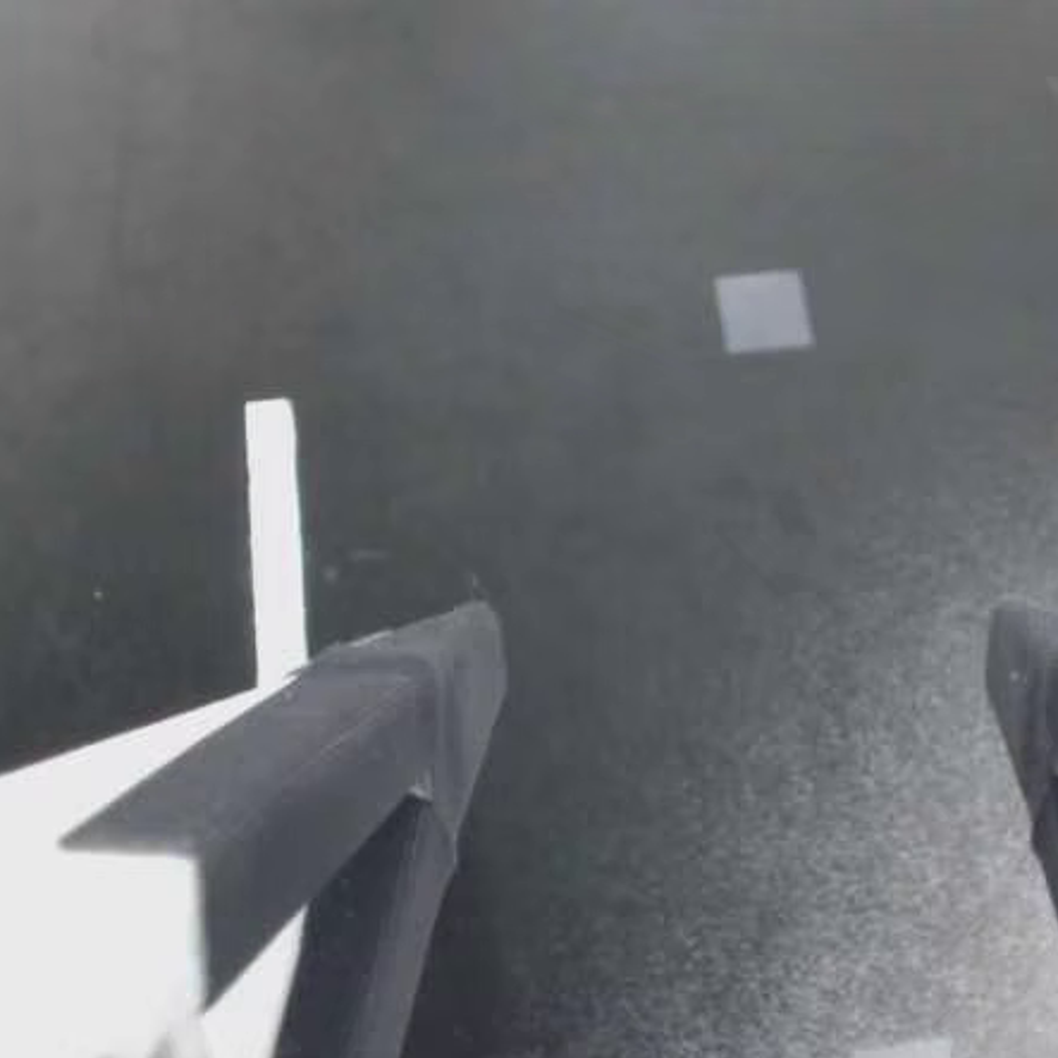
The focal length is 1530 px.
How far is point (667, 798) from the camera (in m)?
0.292
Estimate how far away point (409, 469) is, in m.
0.309
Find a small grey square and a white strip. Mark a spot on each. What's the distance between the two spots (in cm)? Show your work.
Small grey square: at (760, 314), depth ≈ 32.6 cm
White strip: at (271, 536), depth ≈ 30.2 cm
Gap in the image plane ≈ 10.8 cm
Depth gap = 32.6 - 30.2 = 2.4 cm
Total distance = √(gap in the image plane² + depth gap²) = √(10.8² + 2.4²) = 11.1 cm
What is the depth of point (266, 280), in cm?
32.0
